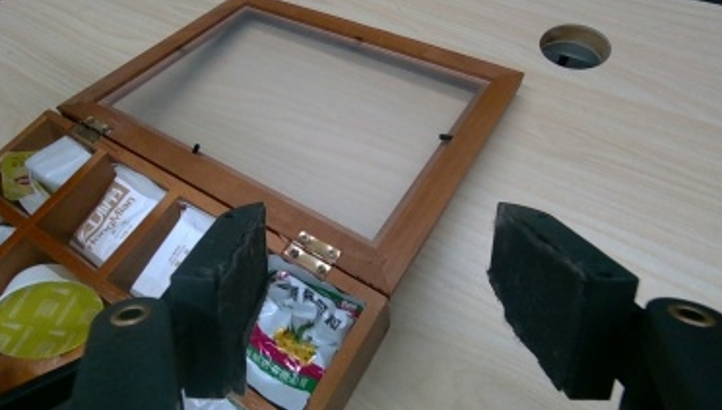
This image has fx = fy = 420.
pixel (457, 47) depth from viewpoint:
33.4 cm.
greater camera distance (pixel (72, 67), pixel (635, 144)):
Pixel (72, 67).
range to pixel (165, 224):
22.4 cm.
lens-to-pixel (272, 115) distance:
31.6 cm.
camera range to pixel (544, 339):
7.9 cm.
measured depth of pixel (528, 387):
21.3 cm.
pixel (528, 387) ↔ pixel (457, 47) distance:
24.7 cm.
